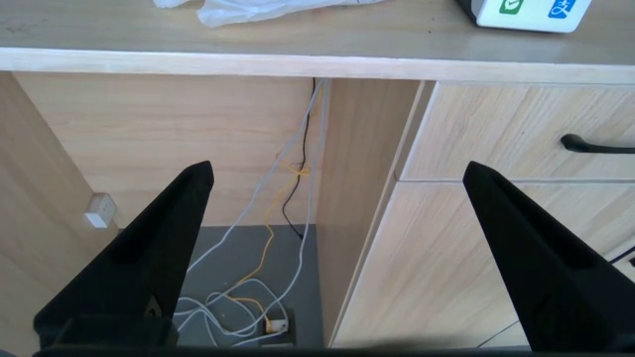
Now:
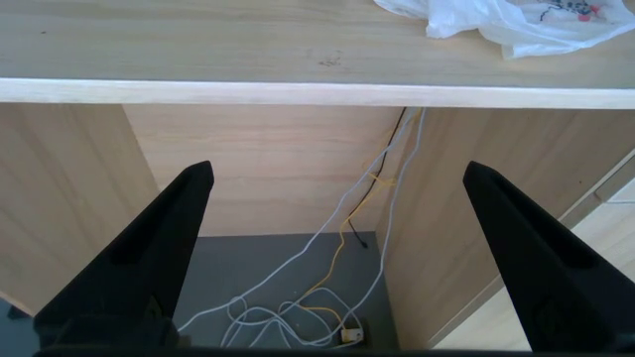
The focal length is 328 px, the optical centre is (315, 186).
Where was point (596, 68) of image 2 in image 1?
[309, 36]
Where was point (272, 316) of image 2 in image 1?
[198, 307]
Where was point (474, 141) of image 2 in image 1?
[348, 127]
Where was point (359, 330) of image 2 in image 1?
[284, 321]
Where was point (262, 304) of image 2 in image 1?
[189, 295]
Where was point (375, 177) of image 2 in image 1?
[295, 168]
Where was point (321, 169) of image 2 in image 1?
[245, 159]
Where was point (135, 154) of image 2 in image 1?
[48, 142]
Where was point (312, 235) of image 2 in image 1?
[250, 227]
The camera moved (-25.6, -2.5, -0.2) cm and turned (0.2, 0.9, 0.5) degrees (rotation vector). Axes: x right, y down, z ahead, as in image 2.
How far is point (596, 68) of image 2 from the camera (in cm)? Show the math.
Same point in image 1: (309, 36)
Lens distortion: small
Without the rotation = (309, 36) rotated by (-0.2, -0.9, -0.5) degrees = (303, 37)
Shift in x = 303 - 596 = -293 px
Pixels from centre = 303 - 315 = -12 px
Depth = (focal length × move right - pixels from centre × move ahead) / shift = (328 × (-25.6) - (-12) × (-0.2)) / (-293) = (-8396.8 - 2.4) / (-293) = -8399.2 / (-293) = 28.7 cm
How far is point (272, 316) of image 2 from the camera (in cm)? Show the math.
Same point in image 1: (198, 307)
Lens distortion: small
Without the rotation = (198, 307) rotated by (-0.2, -0.9, -0.5) degrees = (193, 310)
Shift in x = 193 - 272 = -79 px
Pixels from centre = 193 - 315 = -122 px
Depth = (focal length × move right - pixels from centre × move ahead) / shift = (328 × (-25.6) - (-122) × (-0.2)) / (-79) = (-8396.8 - 24.4) / (-79) = -8421.2 / (-79) = 106.6 cm
